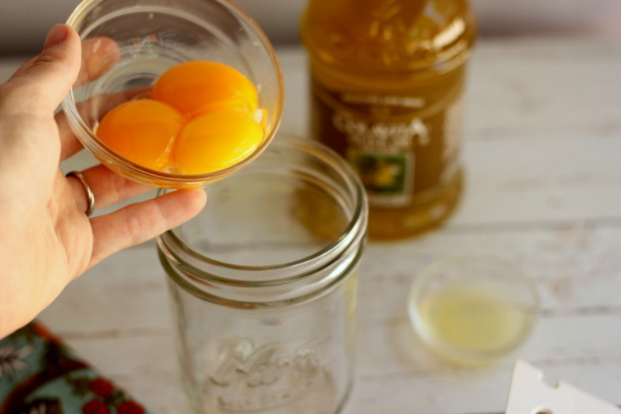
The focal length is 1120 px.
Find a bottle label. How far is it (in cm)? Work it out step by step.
Position in the image: (393, 138)
Opposite edges: (312, 112), (458, 161)
Size in pixels = √((458 - 312)² + (161 - 112)²) = 154 px
Physical size ≈ 8.0 cm
Depth = focal length × physical size / size in pixels = 1120 × 8.0 / 154 = 58.2 cm
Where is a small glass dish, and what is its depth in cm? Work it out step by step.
Position in the image: (472, 309)
Opposite edges: (409, 309), (537, 309)
Size in pixels = 537 - 409 = 128 px
Physical size ≈ 6.7 cm
Depth = focal length × physical size / size in pixels = 1120 × 6.7 / 128 = 58.6 cm
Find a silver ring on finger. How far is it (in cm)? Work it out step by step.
Position in the image: (87, 189)
Opposite edges: (75, 171), (93, 210)
Size in pixels = √((93 - 75)² + (210 - 171)²) = 43 px
Physical size ≈ 2.0 cm
Depth = focal length × physical size / size in pixels = 1120 × 2.0 / 43 = 52.1 cm
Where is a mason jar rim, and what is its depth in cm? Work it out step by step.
Position in the image: (287, 267)
Opposite edges: (187, 273), (365, 194)
Size in pixels = √((365 - 187)² + (273 - 194)²) = 195 px
Physical size ≈ 8.3 cm
Depth = focal length × physical size / size in pixels = 1120 × 8.3 / 195 = 47.7 cm
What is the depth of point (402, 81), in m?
0.56
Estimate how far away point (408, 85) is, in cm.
56.2
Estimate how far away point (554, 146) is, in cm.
66.4
